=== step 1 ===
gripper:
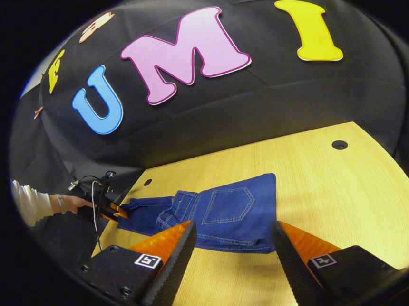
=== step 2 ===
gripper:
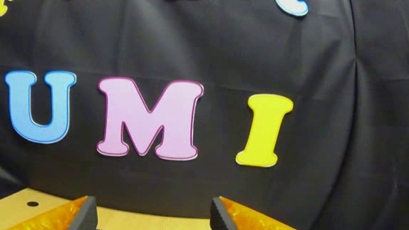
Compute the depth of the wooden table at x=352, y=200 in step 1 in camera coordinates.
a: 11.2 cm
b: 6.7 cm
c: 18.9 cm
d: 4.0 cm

c

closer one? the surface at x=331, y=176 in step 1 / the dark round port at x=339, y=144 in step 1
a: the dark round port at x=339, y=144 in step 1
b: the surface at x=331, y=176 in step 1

b

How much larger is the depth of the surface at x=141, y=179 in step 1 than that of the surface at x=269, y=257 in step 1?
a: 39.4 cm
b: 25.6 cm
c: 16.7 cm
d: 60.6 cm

d

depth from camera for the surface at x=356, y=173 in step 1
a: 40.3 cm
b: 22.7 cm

b

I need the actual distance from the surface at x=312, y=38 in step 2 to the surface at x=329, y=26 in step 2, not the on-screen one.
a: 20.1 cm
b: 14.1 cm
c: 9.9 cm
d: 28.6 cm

b

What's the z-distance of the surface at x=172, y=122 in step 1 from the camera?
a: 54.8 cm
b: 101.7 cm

a

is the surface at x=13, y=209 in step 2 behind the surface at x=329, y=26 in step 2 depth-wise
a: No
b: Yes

a

